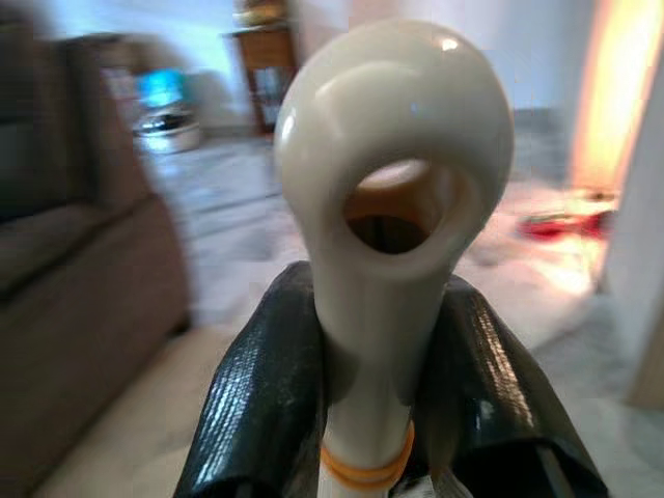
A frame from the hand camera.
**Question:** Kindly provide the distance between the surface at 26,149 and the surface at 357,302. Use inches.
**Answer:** About 37.8 in, straight-line.

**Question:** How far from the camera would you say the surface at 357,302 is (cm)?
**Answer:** Looks like 6.2 cm.

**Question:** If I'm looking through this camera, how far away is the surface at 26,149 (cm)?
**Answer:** 79.8 cm, roughly.

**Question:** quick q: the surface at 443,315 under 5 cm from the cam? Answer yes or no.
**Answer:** no

